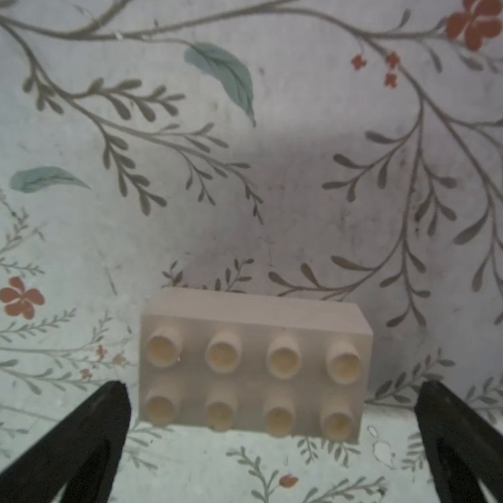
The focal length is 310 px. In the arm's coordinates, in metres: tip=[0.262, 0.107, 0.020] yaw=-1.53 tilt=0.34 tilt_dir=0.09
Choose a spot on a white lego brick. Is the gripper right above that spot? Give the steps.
White lego brick: pixel (254, 365)
Going straight down, the gripper lands at: (274, 400)
Offset right in the picture ≈ -0.005 m
Offset up in the picture ≈ 0.017 m
Picture right, in the arm's axes = (cos(yaw), sin(yaw)) = (cos(-1.53), sin(-1.53)) = (0.041, -0.999)
Picture up, in the arm's axes = (-sin(yaw), cos(yaw)) = (0.999, 0.041)
Move = offset right × picture right + offset up × picture up = -0.005 × (0.041, -0.999) + 0.017 × (0.999, 0.041) = (0.017, 0.006) m
Target = tip + move = (0.262, 0.107) + (0.017, 0.006) = (0.279, 0.113) m
Distance to move = √(0.017² + 0.006²) = 0.018 m
Lined up (within 0.02 m)? 0.018 < 0.02, so yes
